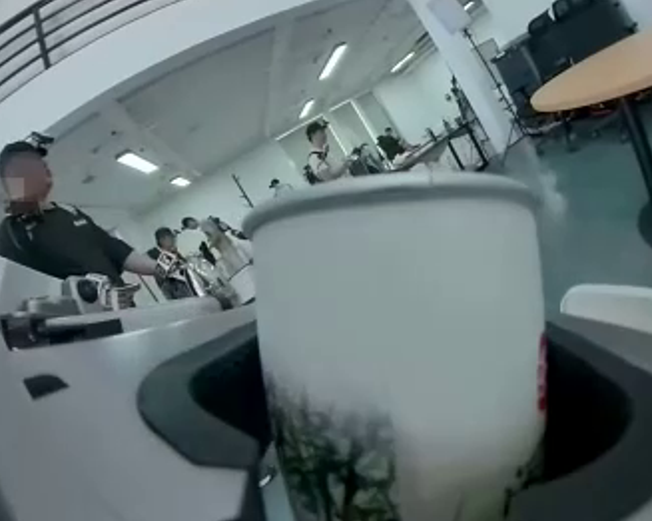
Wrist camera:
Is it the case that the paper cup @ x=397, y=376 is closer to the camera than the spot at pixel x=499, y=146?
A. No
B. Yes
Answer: B
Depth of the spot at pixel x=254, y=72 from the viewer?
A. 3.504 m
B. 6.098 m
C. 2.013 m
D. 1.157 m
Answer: A
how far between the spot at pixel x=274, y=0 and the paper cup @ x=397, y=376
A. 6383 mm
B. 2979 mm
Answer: B
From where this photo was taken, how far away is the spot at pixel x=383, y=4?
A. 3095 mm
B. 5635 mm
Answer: A
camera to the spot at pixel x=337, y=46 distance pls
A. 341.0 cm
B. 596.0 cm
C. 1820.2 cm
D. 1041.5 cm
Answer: A
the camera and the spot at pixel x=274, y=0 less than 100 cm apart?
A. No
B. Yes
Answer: A
